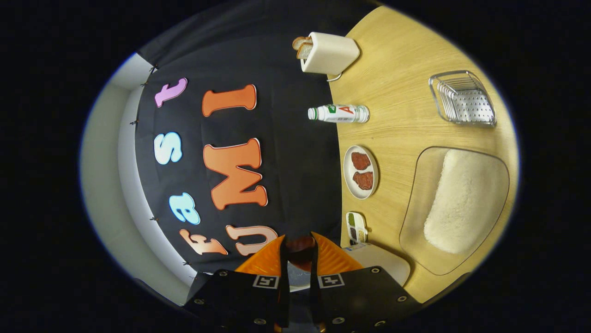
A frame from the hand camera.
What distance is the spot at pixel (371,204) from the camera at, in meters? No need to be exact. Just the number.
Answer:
0.47
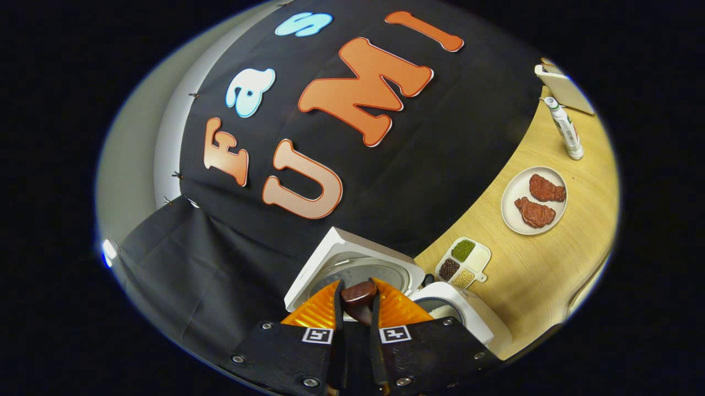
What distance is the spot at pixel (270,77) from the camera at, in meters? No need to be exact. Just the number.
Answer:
0.41
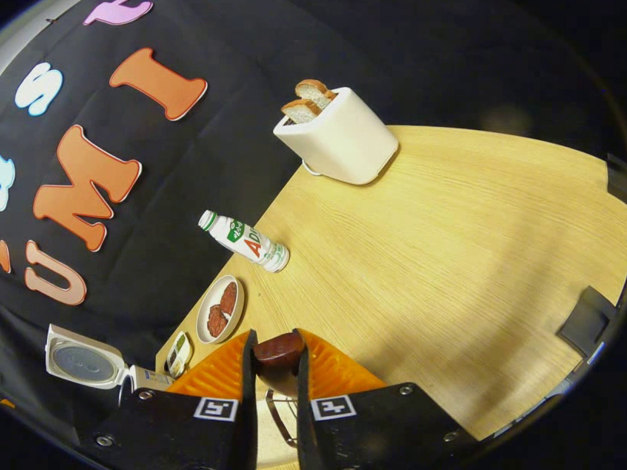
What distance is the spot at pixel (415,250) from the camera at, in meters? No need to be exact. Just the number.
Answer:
0.29
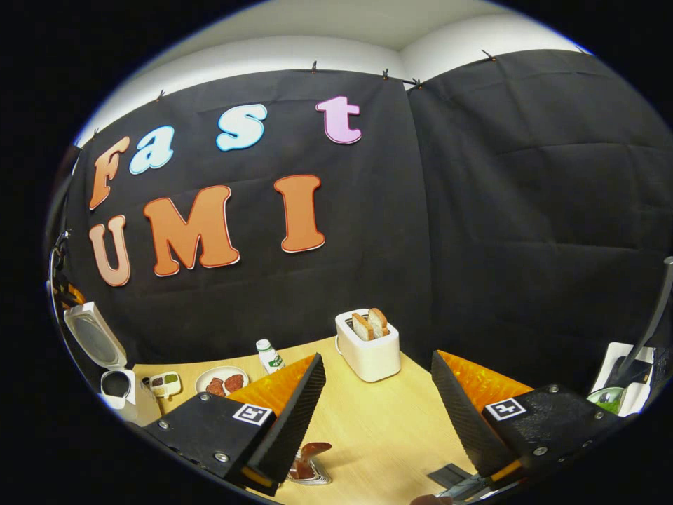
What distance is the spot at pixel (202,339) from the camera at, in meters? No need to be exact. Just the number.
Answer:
0.71
